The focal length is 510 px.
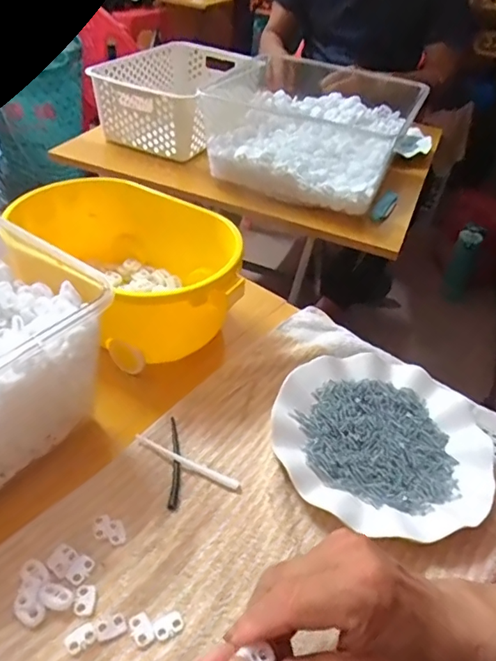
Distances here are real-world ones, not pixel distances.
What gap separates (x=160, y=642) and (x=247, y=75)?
0.93 m

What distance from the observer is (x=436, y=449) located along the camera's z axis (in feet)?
1.44

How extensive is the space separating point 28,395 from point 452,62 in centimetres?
143.5

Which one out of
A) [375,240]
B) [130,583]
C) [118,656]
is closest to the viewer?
[118,656]

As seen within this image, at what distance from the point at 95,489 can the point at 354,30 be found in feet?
4.24

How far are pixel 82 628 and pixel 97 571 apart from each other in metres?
0.04

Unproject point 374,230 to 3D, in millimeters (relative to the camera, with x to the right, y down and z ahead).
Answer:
(188, -148, 748)

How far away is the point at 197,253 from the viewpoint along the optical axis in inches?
21.69

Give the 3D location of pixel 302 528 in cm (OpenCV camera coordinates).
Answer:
(4.2, 15.0, 38.4)

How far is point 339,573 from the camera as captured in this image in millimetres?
254

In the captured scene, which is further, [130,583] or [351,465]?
[351,465]

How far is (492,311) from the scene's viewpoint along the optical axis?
51.48 inches

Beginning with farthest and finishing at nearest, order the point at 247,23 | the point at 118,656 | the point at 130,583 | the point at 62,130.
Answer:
the point at 247,23 → the point at 62,130 → the point at 130,583 → the point at 118,656

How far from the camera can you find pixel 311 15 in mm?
1321

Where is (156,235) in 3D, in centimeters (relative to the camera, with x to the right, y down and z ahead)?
(-10.3, -10.6, 56.8)

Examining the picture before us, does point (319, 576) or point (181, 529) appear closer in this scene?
point (319, 576)

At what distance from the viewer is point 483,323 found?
132.8cm

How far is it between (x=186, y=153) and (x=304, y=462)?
2.029 ft

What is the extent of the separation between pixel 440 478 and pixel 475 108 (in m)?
1.47

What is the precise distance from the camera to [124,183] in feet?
1.78

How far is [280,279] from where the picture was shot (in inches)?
56.85

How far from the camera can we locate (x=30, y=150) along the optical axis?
1.36m

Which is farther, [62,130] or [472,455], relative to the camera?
[62,130]
